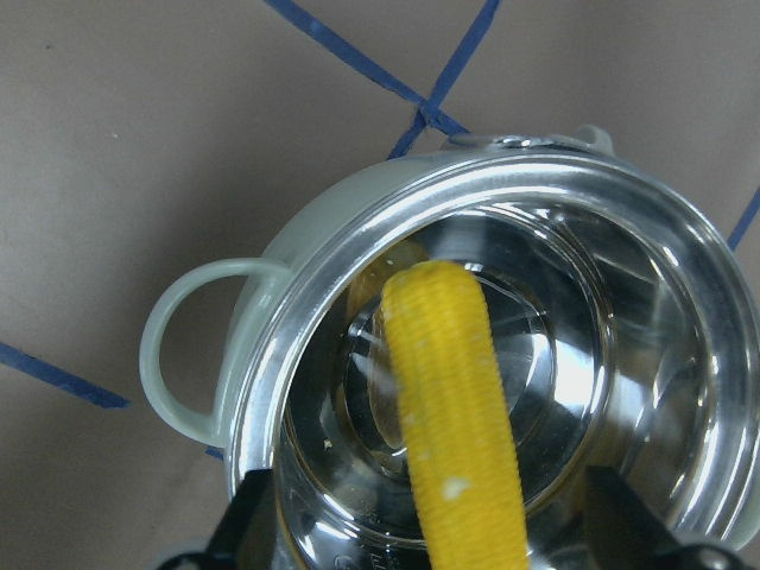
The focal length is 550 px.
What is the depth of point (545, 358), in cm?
33.1
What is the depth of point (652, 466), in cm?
28.7
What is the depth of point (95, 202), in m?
0.29
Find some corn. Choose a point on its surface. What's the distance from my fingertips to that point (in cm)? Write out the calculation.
Where the fingertips would meet: pixel (425, 484), depth ≈ 16.0 cm
Corn: pixel (453, 404), depth ≈ 22.6 cm
Ahead = object depth - fingertip depth = 22.6 - 16.0 = 6.6 cm
Right of the fingertips ≈ 1.6 cm
Down from the fingertips ≈ -0.9 cm
Straight-line distance = √(ahead² + right² + down²) = √(6.6² + 1.6² + (-0.9)²) = 6.9 cm
